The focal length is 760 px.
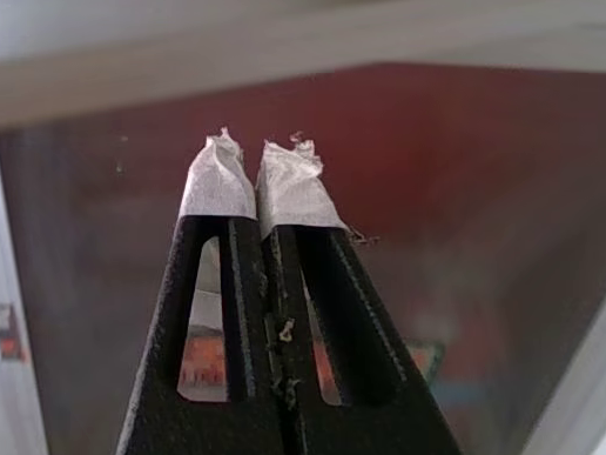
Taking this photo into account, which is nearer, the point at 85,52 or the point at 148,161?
the point at 85,52

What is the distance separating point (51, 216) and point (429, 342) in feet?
1.204

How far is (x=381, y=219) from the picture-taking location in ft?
2.072

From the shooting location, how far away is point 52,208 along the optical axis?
60.6 cm

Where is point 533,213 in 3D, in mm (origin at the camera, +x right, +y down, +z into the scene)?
(180, -12, 636)

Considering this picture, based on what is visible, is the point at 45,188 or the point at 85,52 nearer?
the point at 85,52

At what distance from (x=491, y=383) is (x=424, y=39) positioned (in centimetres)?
46.5

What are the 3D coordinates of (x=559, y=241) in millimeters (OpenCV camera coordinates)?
(206, 11, 656)

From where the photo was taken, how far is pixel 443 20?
0.397 metres

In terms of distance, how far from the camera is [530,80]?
55.6 cm

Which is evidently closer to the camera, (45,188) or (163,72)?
(163,72)

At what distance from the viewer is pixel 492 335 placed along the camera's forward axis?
2.392 feet

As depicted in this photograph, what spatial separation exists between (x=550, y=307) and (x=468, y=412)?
15.9cm

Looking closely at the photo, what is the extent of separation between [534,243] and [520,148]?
10.0 cm

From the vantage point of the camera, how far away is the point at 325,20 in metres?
0.364

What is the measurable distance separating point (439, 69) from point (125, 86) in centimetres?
27.4

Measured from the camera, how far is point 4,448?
83.1 centimetres

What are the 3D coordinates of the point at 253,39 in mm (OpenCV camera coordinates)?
(-24, -88, 353)

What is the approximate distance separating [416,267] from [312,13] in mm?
350

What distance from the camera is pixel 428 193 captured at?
0.617m

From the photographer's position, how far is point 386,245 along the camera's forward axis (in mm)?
651
